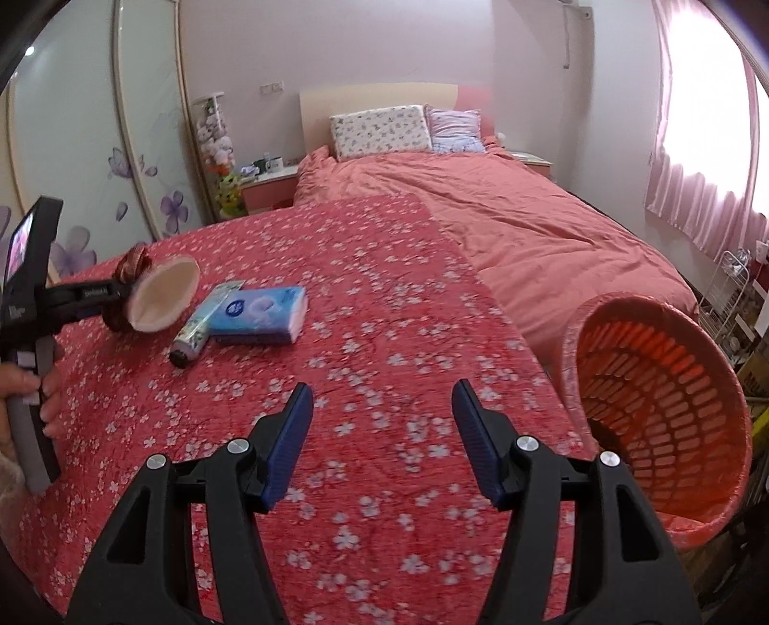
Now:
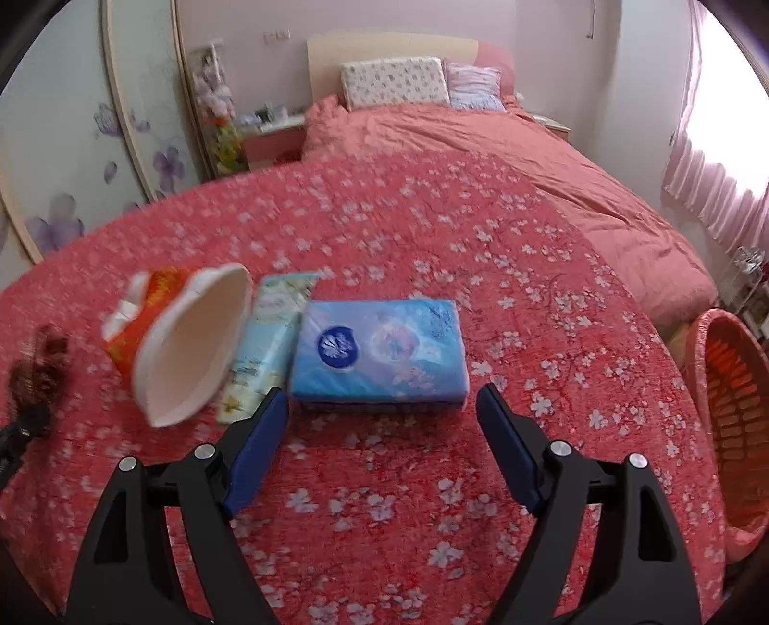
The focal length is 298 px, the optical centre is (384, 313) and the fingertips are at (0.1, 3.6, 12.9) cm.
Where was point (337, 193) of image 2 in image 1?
[276, 234]
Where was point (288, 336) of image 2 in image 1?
[217, 307]
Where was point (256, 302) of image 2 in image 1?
[208, 296]
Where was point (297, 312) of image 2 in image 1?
[226, 297]
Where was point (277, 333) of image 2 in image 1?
[212, 307]
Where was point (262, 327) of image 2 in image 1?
[206, 305]
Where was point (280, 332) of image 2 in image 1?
[215, 307]
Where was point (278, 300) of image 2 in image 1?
[218, 292]
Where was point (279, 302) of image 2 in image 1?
[219, 293]
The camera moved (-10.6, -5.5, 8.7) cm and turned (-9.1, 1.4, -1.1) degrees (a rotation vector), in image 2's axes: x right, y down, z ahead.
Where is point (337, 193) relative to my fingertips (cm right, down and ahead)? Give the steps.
Same point in image 1: (276, 234)
Lens distortion: too large to triangulate
Depth: about 25.5 cm
Right of the camera: about -4.4 cm
Down from the camera: about -11.0 cm
Offset = (right, down, depth) - fingertips = (-4.4, -11.0, 25.5) - (0.1, 3.6, 12.9) = (-4.5, -14.6, 12.6) cm
Between the fingers? no
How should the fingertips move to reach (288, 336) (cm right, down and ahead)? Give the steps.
Same point in image 1: (217, 307)
Lens distortion: too large to triangulate
Depth: about 14.2 cm
Right of the camera: about -4.8 cm
Down from the camera: about 1.1 cm
Offset = (right, down, depth) - fingertips = (-4.8, 1.1, 14.2) - (0.1, 3.6, 12.9) = (-4.9, -2.5, 1.3) cm
Between the fingers? no
